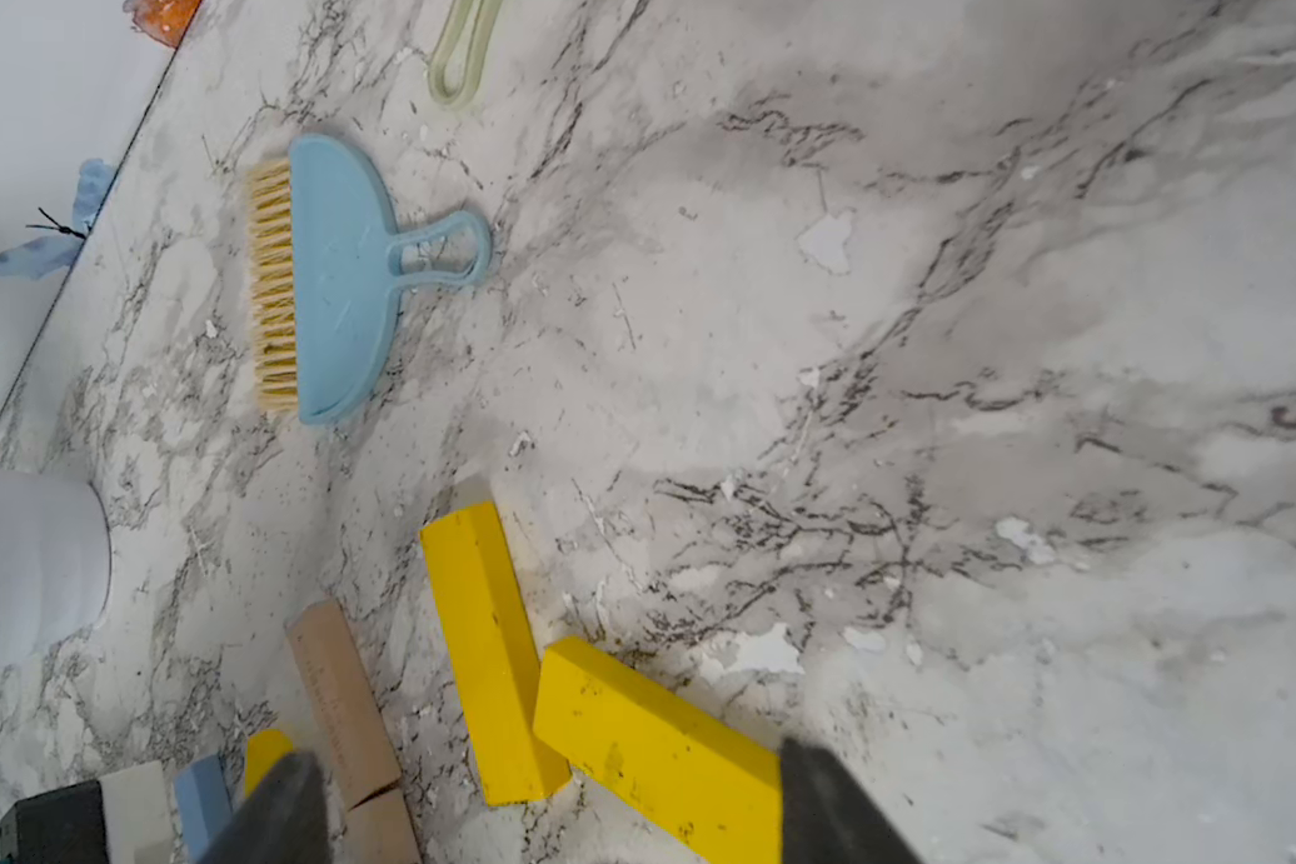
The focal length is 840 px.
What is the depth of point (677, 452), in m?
0.255
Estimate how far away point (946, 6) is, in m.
0.203
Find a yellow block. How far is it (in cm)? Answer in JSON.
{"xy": [686, 772], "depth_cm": 23.7}
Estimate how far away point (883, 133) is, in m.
0.213
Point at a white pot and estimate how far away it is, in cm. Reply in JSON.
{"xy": [1, 563], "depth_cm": 48.0}
